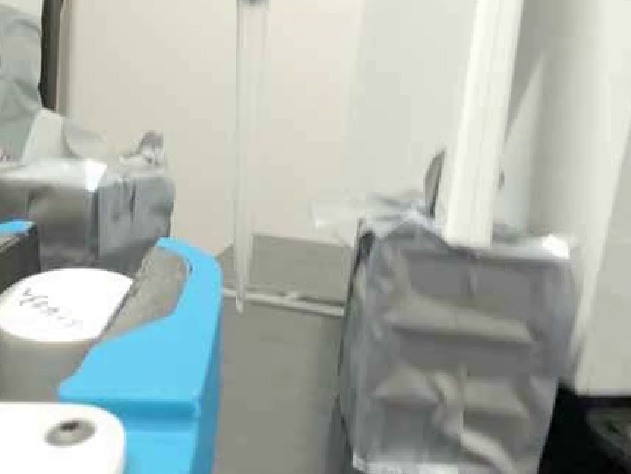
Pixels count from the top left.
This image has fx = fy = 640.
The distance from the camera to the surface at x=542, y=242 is 30.0 centimetres.
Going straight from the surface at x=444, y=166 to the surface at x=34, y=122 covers 23.8 centimetres.
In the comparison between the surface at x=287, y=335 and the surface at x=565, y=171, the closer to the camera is the surface at x=565, y=171.
